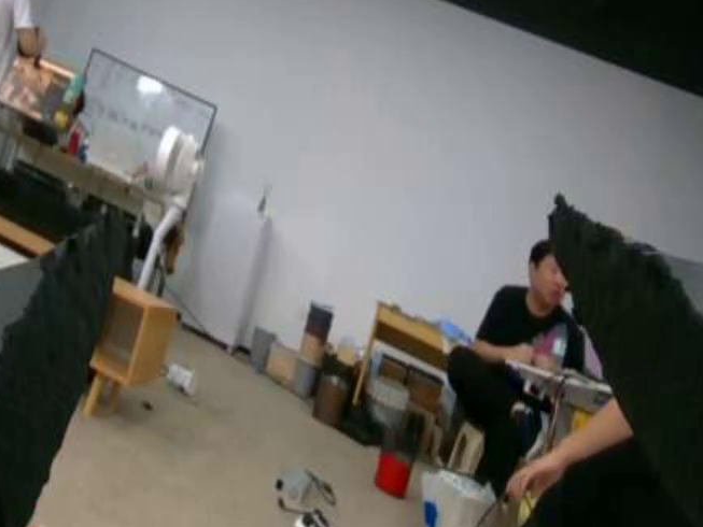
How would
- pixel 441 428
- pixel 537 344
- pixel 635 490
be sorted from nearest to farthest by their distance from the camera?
pixel 635 490 → pixel 537 344 → pixel 441 428

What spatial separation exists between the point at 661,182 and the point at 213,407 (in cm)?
439.3

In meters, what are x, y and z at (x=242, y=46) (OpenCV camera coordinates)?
(-1.129, -1.685, 5.268)

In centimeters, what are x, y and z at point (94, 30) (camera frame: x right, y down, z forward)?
(-275.6, -187.4, 528.5)

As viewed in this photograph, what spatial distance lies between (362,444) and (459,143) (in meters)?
2.518

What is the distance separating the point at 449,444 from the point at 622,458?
2885mm

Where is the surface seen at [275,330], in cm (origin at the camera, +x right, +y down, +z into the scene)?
(-74.8, 48.2, 504.4)

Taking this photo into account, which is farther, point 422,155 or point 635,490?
point 422,155

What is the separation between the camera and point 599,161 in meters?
5.127

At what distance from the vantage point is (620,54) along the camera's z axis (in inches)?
203.33

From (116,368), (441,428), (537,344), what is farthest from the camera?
(441,428)

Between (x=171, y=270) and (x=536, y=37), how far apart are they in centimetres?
383.9

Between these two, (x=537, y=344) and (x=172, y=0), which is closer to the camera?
(x=537, y=344)

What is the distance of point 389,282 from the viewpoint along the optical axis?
5075 mm

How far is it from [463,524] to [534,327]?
824 mm

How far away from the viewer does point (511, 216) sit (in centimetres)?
510.3

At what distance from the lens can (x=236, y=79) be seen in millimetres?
5244

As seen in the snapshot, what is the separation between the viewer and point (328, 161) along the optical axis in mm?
5172

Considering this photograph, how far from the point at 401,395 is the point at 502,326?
1.436 metres

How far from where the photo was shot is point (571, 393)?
2274mm

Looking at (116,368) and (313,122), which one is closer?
(116,368)

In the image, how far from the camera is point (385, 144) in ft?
16.985

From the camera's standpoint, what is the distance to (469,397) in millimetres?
2699
